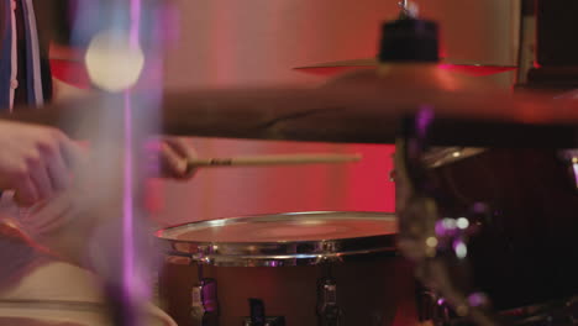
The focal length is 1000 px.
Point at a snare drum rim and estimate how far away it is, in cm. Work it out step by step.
Location: (279, 248)
Edges: (166, 248), (395, 238)
Apparent span = √((395 - 166)² + (248 - 238)²) = 229 px
Actual span ≈ 33.9 cm
Distance from the camera = focal length × actual span / apparent span = 1000 × 33.9 / 229 = 148.0 cm
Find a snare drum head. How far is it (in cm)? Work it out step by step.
Location: (283, 236)
Edges: (159, 238), (397, 231)
Apparent span = √((397 - 159)² + (238 - 231)²) = 238 px
Actual span ≈ 38.3 cm
Distance from the camera = focal length × actual span / apparent span = 1000 × 38.3 / 238 = 160.9 cm
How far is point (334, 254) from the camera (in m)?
1.457
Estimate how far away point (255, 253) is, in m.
1.468
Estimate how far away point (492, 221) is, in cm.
123.8
